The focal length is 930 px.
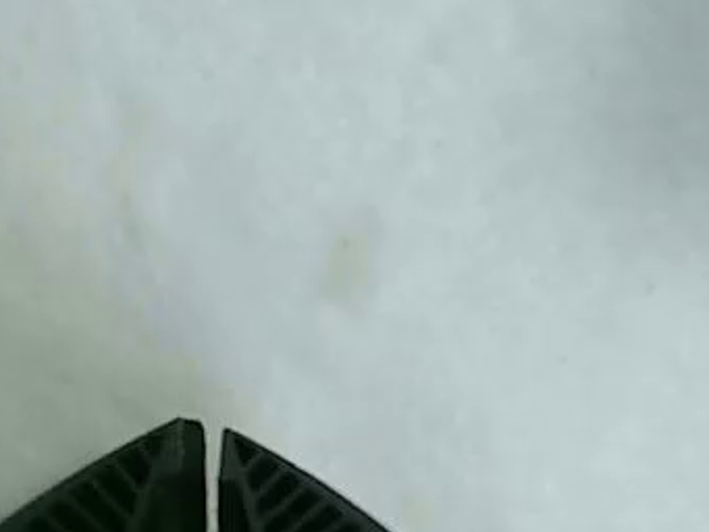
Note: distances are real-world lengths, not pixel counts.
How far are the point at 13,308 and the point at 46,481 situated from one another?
26 mm

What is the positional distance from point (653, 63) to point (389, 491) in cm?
7.7

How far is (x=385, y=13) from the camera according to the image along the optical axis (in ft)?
0.492

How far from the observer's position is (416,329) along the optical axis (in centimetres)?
14.2

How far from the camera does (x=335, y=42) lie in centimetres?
14.9

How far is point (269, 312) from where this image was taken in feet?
0.462

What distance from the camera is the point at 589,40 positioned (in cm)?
15.2

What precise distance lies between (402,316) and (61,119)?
0.198 feet

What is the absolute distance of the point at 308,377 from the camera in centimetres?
14.0

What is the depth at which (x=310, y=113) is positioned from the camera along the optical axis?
14.6 centimetres

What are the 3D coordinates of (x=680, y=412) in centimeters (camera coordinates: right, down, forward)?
(4.8, 2.2, 14.3)

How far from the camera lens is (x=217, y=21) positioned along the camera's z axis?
14.7 cm

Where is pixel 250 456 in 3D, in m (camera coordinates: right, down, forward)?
(-0.014, 0.025, 0.121)

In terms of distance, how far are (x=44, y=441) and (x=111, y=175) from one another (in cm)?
4.2

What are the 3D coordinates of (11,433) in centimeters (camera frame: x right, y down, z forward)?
(-5.1, 2.5, 13.4)

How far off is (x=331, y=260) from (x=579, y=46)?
51 millimetres

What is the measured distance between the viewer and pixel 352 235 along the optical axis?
0.472 ft

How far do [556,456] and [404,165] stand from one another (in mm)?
49
